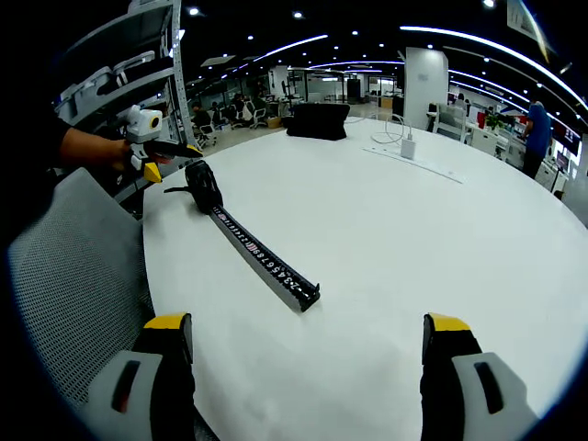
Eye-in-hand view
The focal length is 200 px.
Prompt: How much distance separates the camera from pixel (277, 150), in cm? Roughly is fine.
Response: 57 centimeters

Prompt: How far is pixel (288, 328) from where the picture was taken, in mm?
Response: 163 millimeters

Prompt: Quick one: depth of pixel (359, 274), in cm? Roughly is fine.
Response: 20 centimeters

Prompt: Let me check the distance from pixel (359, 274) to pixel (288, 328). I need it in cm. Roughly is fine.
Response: 10 centimeters

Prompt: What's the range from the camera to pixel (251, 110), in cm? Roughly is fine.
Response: 418 centimeters

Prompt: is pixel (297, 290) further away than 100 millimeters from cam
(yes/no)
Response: yes

